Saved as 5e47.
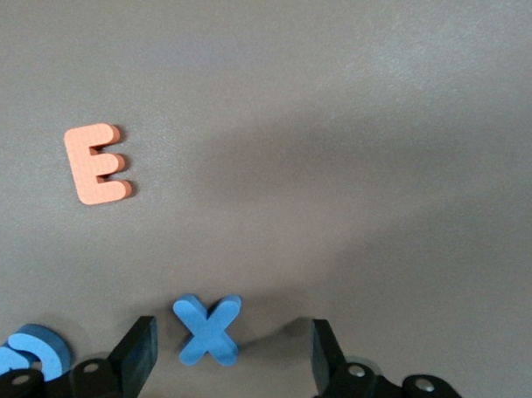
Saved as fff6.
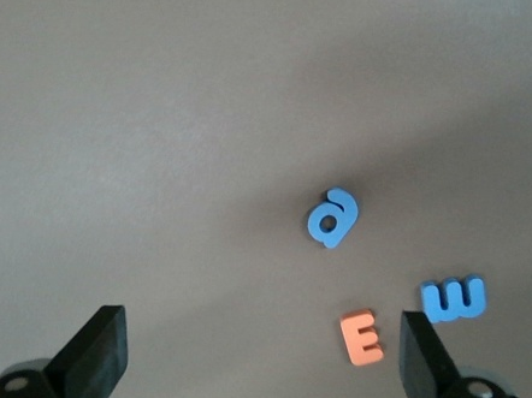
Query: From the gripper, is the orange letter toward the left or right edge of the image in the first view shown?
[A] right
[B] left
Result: B
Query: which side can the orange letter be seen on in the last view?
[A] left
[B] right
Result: B
